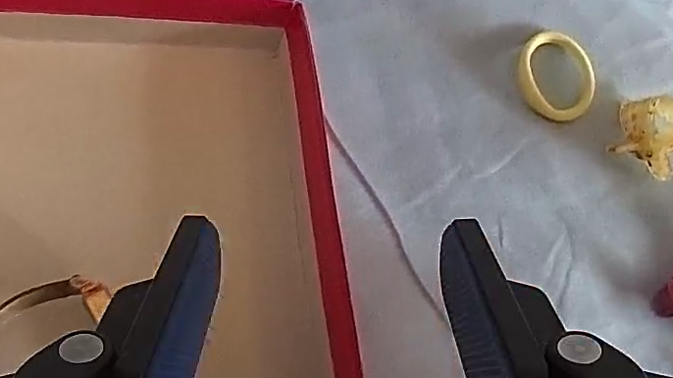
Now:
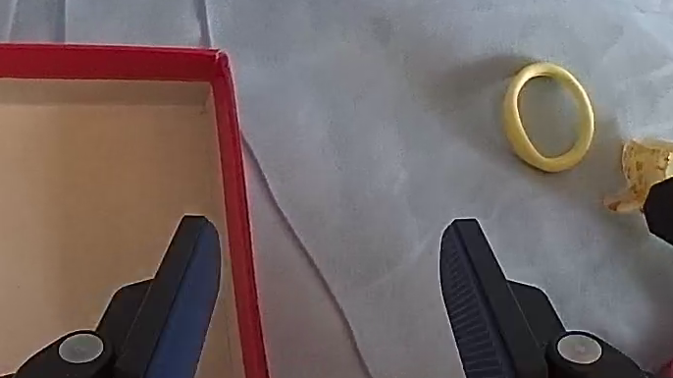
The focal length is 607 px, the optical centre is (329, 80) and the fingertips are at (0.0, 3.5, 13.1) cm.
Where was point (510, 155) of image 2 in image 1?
[525, 106]
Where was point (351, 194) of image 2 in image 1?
[395, 130]
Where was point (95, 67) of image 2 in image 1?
[182, 10]
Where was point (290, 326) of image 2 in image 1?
[351, 231]
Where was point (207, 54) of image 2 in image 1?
[283, 2]
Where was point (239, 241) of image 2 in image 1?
[317, 156]
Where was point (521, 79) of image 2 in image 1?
[532, 44]
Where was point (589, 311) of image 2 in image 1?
[594, 236]
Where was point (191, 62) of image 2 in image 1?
[268, 9]
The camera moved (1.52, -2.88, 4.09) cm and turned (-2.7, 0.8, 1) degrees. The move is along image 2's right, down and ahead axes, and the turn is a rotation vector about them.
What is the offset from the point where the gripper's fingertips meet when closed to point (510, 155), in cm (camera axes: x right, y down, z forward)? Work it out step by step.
Match in image 1: (525, 106)
Lens distortion: small
Without the rotation = (525, 106) rotated by (2.7, -0.8, -1) degrees = (516, 74)
Parallax in y = 74 - 155 = -81 px
Pixels from centre = 74 - 80 = -6 px
Depth = (focal length * move down - pixels from centre * move ahead) / parallax = (607 * (-2.88) - (-6) * 4.09) / (-81) = (-1748.16 - (-24.54)) / (-81) = -1723.62 / (-81) = 21.3 cm
Right of the camera ~ 6.6 cm
Down from the camera ~ 2.7 cm
From the fingertips = (right, down, depth) - fingertips = (6.6, 2.7, 21.3) - (0.0, 3.5, 13.1) = (6.6, -0.8, 8.2) cm
Between the fingers? no
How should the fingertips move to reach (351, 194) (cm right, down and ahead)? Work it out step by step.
Match in image 1: (395, 130)
Lens distortion: small
Without the rotation = (395, 130) rotated by (2.7, -0.8, -1) degrees = (387, 100)
Parallax in y = 100 - 194 = -94 px
Pixels from centre = 100 - 80 = 20 px
Depth = (focal length * move down - pixels from centre * move ahead) / parallax = (607 * (-2.88) - 20 * 4.09) / (-94) = (-1748.16 - 81.8) / (-94) = -1829.96 / (-94) = 19.5 cm
Right of the camera = (x - centre x) * depth / focal length = (351 - 329) * 19.5 / 607 = 0.7 cm
Down from the camera = (y - centre y) * depth / focal length = (194 - 80) * 19.5 / 607 = 3.7 cm
From the fingertips = (right, down, depth) - fingertips = (0.7, 3.7, 19.5) - (0.0, 3.5, 13.1) = (0.7, 0.2, 6.4) cm
Between the fingers? no
